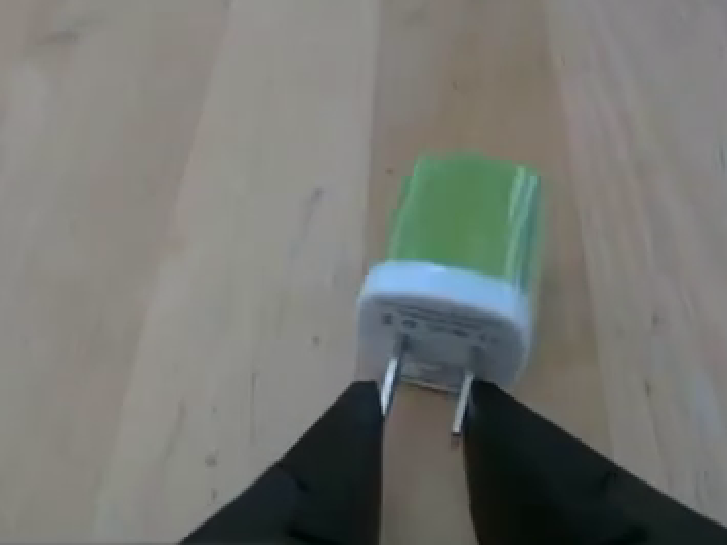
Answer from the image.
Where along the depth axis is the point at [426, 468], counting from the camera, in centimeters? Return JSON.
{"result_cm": 11.7}

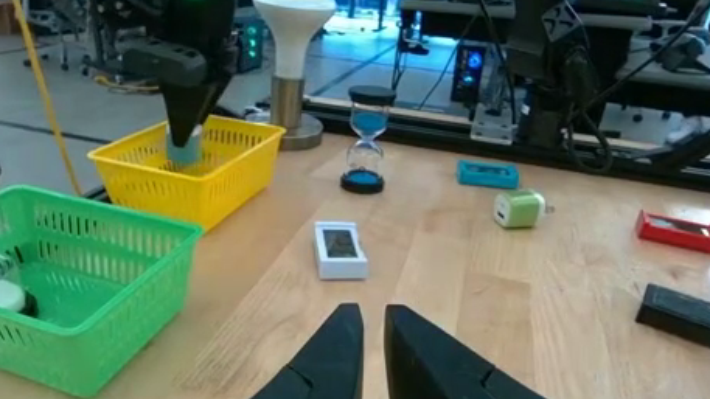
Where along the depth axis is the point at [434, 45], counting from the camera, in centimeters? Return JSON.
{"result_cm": 114.1}

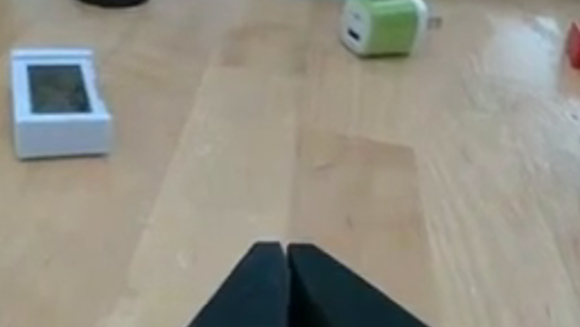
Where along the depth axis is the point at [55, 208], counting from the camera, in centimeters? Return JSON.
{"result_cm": 23.8}

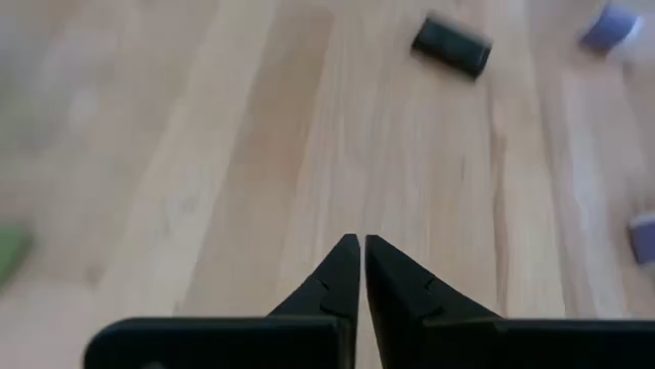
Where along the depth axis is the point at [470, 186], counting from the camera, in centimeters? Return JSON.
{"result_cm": 23.7}

